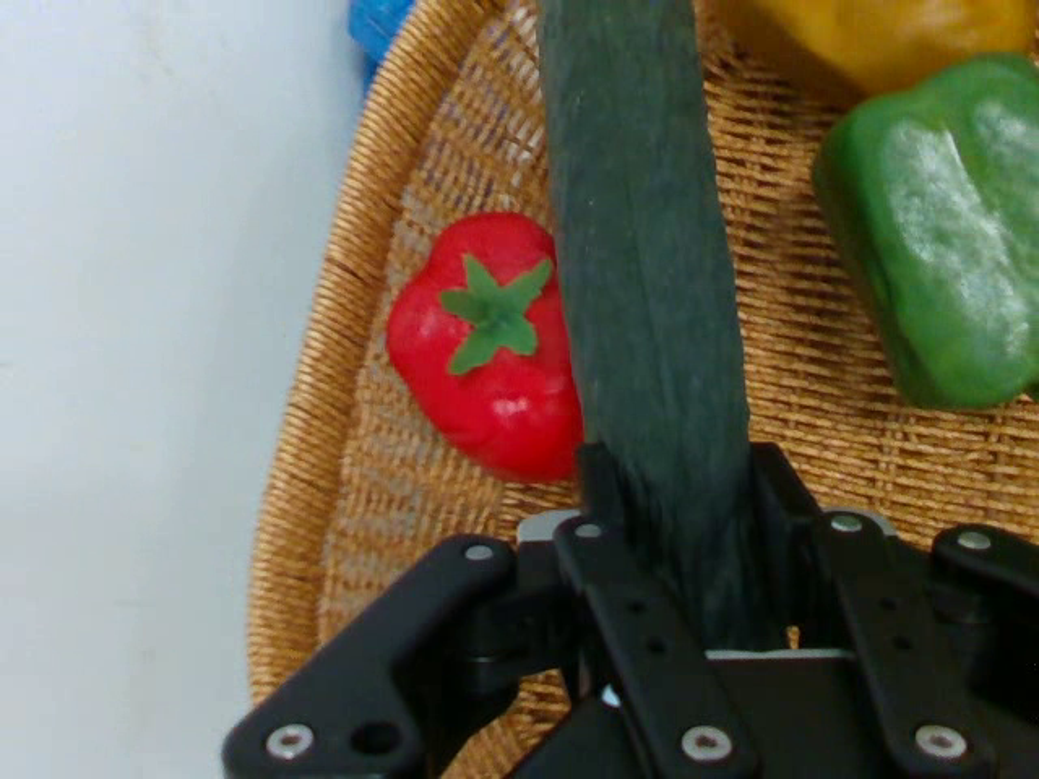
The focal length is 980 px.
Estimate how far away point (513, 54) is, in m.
0.315
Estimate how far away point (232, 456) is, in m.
0.423
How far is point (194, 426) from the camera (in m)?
0.412
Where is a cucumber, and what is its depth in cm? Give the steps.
Location: (646, 279)
Edge pixels: (571, 335), (736, 313)
Span in pixels = √((736 - 571)² + (335 - 313)²) = 166 px
Physical span ≈ 3.2 cm
Depth = focal length × physical span / span in pixels = 980 × 3.2 / 166 = 18.9 cm
